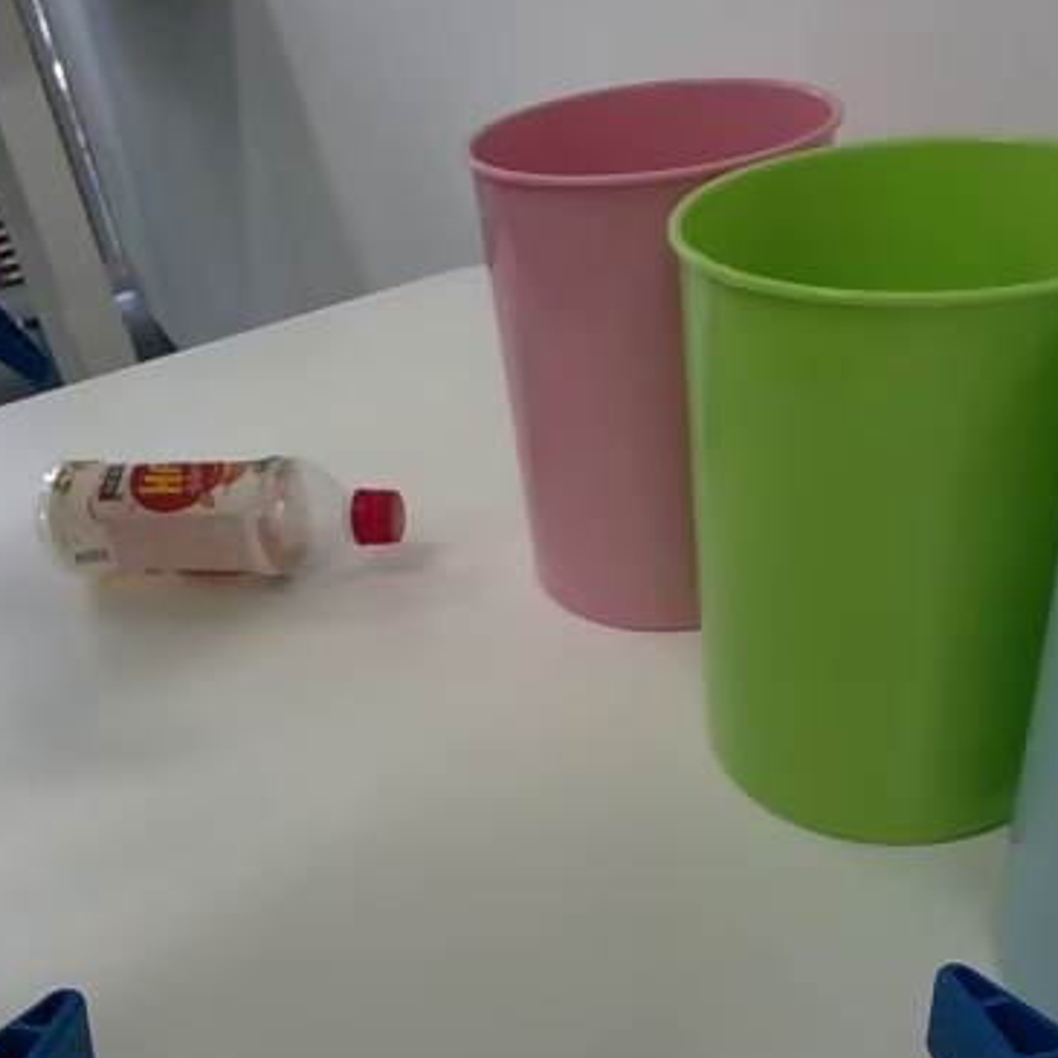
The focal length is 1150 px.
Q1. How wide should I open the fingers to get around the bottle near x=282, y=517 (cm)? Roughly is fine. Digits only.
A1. 6

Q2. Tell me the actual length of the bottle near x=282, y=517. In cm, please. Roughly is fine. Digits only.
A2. 20

